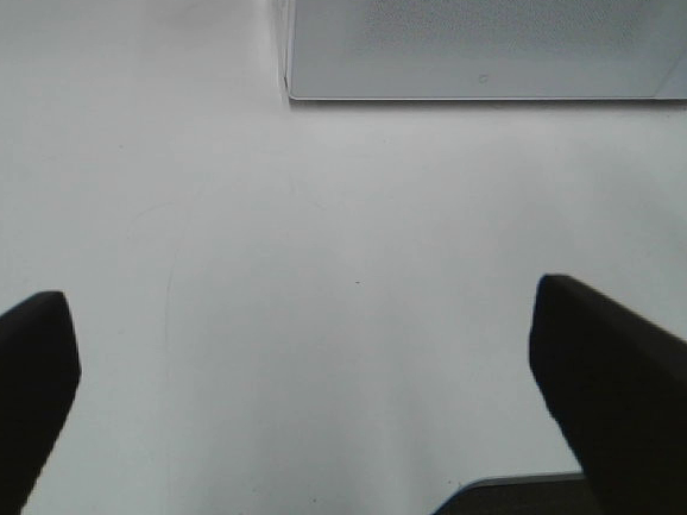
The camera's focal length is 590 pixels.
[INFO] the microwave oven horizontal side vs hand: right
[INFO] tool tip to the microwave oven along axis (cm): 39.4
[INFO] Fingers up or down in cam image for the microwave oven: up
